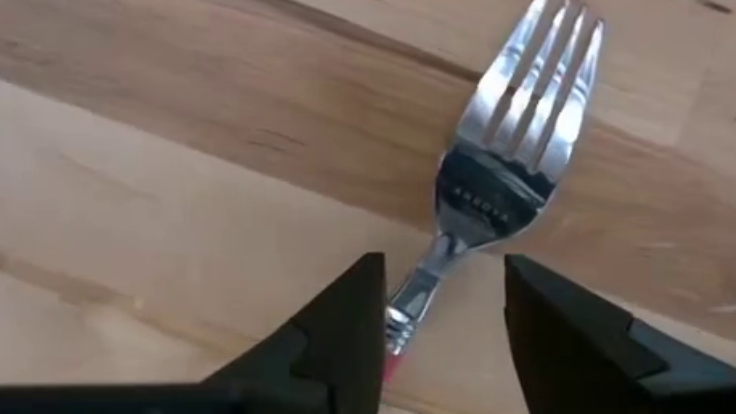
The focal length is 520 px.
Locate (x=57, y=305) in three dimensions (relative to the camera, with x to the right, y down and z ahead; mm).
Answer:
(-86, 27, 152)

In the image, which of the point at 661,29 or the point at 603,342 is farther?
the point at 661,29

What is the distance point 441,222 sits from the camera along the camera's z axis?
13.5 centimetres

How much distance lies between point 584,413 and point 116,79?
0.427ft

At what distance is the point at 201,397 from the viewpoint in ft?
0.119

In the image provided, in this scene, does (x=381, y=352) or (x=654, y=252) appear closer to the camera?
(x=381, y=352)

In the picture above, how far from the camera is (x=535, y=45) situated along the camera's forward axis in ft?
0.431

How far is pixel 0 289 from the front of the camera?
0.496 ft

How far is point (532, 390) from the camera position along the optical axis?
8.9 cm

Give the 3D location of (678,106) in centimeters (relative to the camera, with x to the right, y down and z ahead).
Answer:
(8.4, -2.7, 13.4)

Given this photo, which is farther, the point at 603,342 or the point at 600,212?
the point at 600,212

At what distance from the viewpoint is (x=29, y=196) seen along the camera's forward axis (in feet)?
0.475

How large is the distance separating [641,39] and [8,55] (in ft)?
0.535

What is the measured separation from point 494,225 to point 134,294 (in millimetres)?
101

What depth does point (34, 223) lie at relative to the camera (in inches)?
5.77

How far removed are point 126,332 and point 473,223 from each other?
0.336 feet

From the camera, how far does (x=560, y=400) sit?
77 mm

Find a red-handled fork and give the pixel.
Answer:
(497,199)
